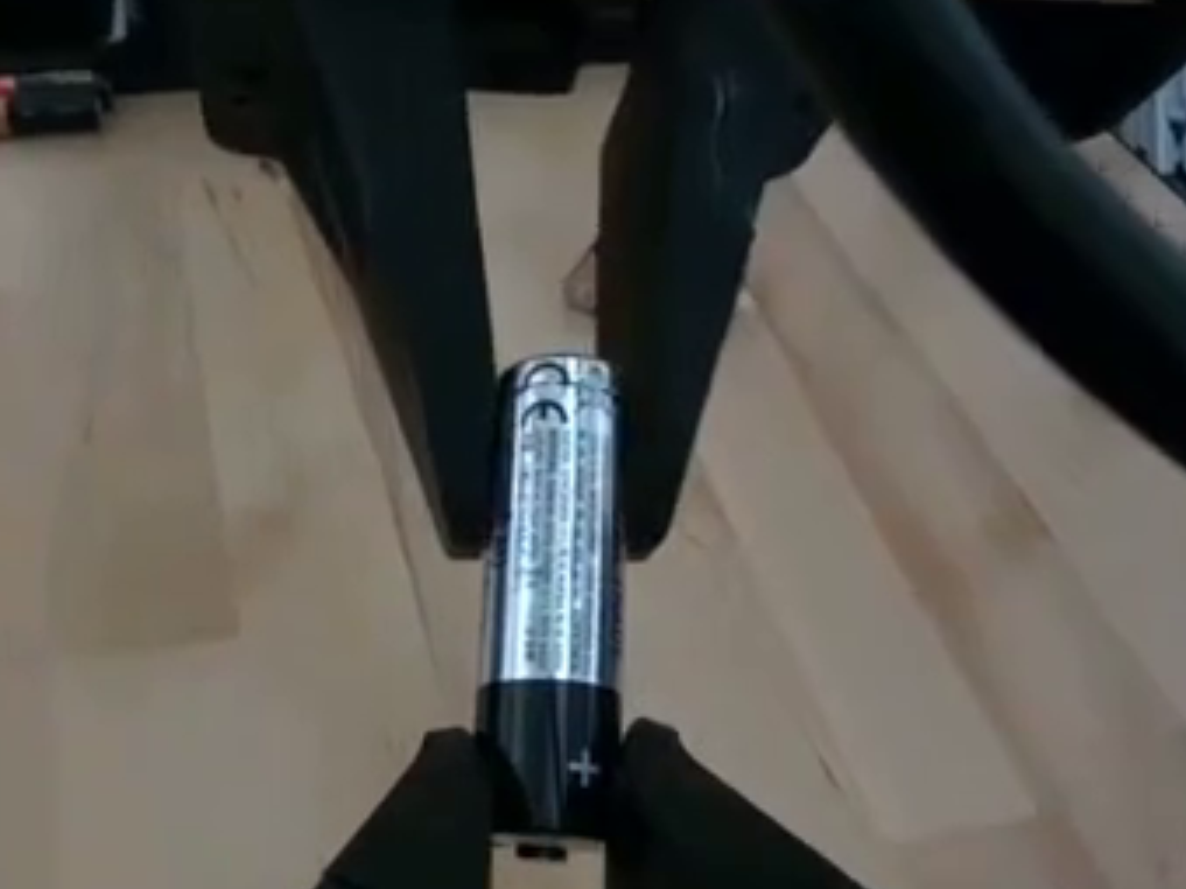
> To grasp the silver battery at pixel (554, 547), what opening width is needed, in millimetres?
My estimate is 12 millimetres.
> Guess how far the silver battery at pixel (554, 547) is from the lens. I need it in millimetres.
Its depth is about 108 millimetres.
